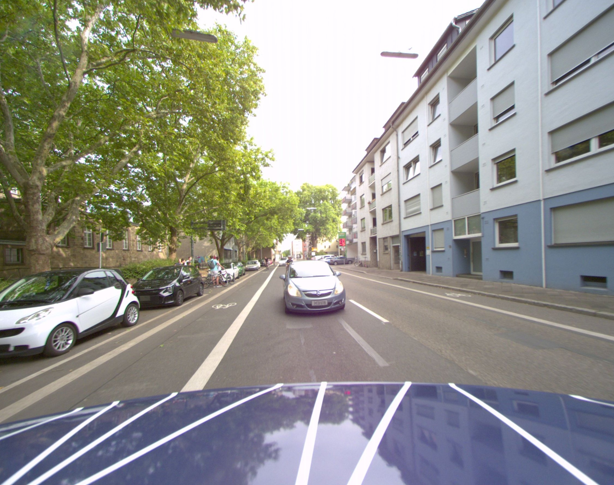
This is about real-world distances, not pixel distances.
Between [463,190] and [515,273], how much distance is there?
6068mm

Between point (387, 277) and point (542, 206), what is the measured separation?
1070 cm

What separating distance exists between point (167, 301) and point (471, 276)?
49.8 feet

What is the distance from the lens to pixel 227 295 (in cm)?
1215

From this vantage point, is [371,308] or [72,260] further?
[72,260]

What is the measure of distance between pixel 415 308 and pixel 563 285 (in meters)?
5.57

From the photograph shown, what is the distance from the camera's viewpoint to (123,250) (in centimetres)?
3876

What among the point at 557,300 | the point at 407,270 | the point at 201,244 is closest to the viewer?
the point at 557,300

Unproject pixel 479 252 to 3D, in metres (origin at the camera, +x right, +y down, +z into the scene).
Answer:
(9.82, 0.58, 13.33)

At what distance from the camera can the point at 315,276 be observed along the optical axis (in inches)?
325

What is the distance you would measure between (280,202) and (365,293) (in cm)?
2571

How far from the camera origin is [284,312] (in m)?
6.61

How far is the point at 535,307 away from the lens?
22.1 ft

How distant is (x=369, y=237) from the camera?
2795cm

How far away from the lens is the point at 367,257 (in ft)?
94.1

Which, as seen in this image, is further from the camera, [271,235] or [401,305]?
[271,235]

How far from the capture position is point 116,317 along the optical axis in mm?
6141

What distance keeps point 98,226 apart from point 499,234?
42174mm

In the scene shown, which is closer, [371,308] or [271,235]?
[371,308]

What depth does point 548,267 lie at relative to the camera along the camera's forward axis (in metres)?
8.46

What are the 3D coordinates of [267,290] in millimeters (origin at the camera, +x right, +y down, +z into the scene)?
(-1992, 2524, 12987)

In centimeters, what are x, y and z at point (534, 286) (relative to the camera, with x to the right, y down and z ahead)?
(890, 171, 896)

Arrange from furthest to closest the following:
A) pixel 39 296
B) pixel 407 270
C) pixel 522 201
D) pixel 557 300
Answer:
pixel 407 270, pixel 522 201, pixel 557 300, pixel 39 296
